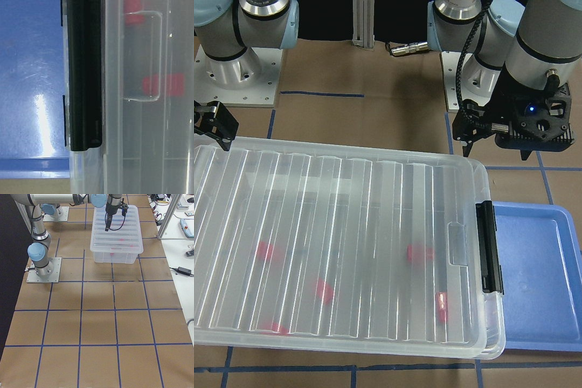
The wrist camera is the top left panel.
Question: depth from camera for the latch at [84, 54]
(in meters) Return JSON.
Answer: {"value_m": 0.283}

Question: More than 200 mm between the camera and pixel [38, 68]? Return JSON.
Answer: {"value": true}

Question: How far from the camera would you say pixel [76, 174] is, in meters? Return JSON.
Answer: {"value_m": 0.299}

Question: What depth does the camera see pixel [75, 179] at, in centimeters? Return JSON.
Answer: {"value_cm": 30.0}

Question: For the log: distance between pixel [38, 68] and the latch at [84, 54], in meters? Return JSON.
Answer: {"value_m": 0.190}

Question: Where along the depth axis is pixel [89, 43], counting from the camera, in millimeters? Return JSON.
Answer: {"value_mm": 285}

